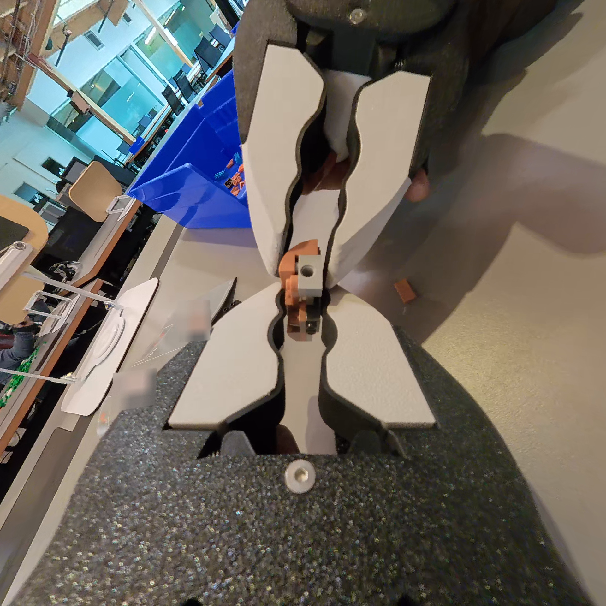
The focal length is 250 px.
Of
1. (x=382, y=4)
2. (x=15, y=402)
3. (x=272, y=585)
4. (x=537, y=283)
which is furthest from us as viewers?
(x=15, y=402)

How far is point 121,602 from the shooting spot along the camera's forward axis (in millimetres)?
36

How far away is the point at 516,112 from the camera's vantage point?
175 mm

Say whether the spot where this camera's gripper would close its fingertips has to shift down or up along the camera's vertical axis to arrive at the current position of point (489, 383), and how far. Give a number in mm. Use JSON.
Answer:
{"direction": "down", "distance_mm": 46}

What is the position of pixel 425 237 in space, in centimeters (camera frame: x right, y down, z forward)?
(8.3, -4.4, 17.1)

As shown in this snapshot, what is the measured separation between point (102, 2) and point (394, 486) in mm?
8468

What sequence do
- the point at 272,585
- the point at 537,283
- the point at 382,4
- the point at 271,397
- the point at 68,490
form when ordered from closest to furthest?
1. the point at 272,585
2. the point at 271,397
3. the point at 382,4
4. the point at 537,283
5. the point at 68,490

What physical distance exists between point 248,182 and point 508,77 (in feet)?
0.766

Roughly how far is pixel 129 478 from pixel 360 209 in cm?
10.7

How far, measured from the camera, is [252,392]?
0.233 ft

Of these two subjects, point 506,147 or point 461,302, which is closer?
point 461,302

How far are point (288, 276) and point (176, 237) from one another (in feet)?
1.569

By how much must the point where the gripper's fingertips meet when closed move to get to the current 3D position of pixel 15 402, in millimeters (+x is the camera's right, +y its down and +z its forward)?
(-1355, 479, 1054)

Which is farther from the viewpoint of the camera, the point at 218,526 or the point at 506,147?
the point at 506,147

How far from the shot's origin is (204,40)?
3.684m

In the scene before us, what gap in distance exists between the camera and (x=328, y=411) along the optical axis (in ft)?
0.240

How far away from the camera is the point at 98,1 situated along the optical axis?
482.8cm

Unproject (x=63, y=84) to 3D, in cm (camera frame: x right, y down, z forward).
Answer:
(-467.0, -425.2, 495.3)

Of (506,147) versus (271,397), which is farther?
(506,147)

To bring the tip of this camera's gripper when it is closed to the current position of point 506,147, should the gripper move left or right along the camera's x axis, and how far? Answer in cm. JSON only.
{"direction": "right", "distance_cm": 13.4}

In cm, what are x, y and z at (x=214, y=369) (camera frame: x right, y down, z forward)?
(-2.7, 2.0, 7.8)

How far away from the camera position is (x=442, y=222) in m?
0.169

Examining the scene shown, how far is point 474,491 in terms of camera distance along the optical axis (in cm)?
5.1

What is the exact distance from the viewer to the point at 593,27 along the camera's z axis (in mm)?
170

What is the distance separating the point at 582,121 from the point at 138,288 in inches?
22.82

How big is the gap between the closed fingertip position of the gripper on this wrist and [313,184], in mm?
62

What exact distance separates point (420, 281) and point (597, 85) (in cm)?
15.4
